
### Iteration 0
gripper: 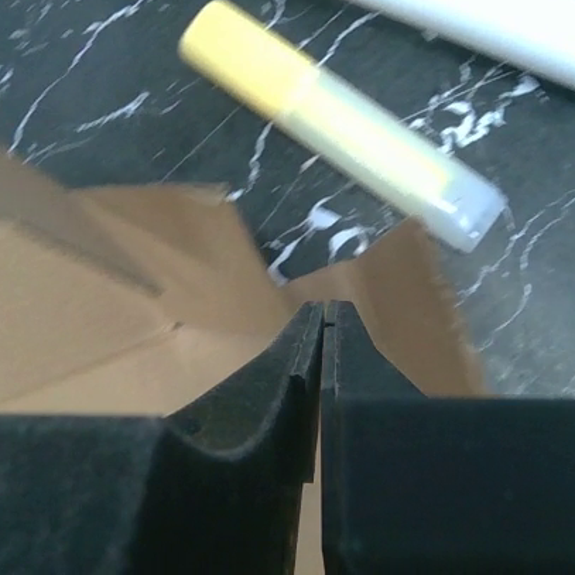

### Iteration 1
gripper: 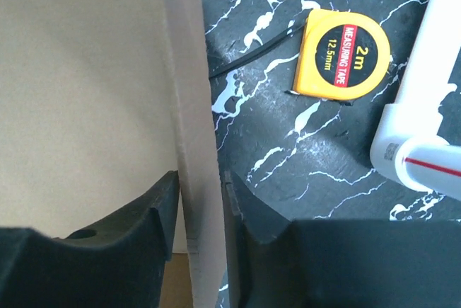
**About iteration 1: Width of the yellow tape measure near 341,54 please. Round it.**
0.06 m

